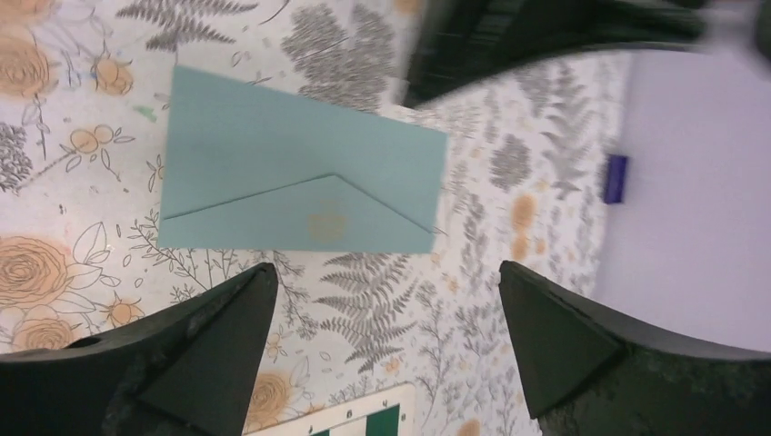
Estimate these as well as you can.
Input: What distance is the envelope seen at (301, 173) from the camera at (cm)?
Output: approximately 28.5 cm
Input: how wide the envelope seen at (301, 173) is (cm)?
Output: approximately 11.0 cm
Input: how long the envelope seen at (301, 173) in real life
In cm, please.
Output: approximately 21.8 cm
